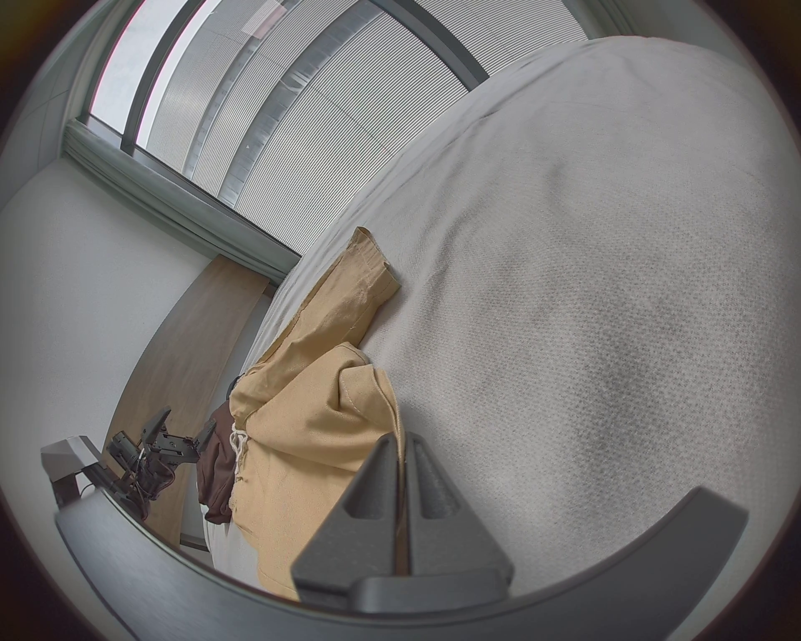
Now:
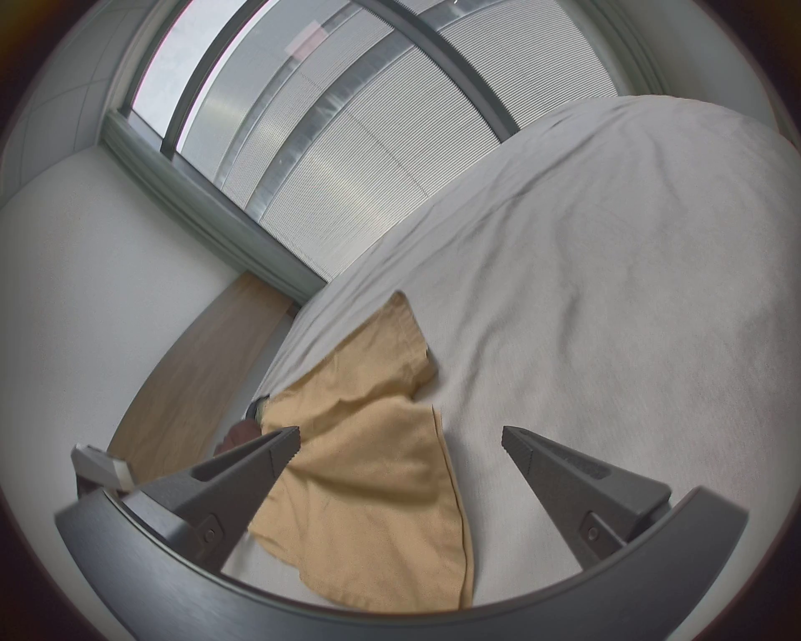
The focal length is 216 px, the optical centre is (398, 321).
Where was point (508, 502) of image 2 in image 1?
[518, 436]
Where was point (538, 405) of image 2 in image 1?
[537, 277]
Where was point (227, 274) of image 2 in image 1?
[199, 262]
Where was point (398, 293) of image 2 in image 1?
[361, 228]
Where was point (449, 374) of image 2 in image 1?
[413, 281]
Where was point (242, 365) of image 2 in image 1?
[222, 351]
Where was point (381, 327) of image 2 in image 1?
[344, 267]
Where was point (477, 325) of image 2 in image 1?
[444, 224]
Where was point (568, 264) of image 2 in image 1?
[543, 144]
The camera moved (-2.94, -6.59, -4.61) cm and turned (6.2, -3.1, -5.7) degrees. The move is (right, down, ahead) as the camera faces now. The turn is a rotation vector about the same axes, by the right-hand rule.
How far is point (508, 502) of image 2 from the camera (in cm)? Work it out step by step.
In image 1: (518, 436)
Lens distortion: too large to triangulate
Depth ≈ 10.9 cm
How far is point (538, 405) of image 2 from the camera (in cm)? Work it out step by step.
In image 1: (537, 277)
Lens distortion: too large to triangulate
Depth ≈ 13.7 cm
